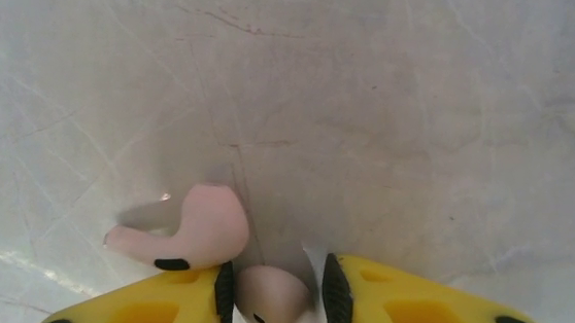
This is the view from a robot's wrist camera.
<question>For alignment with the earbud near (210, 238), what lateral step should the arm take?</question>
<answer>14mm to the left.</answer>
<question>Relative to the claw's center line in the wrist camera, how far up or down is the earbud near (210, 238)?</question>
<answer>17mm up.</answer>
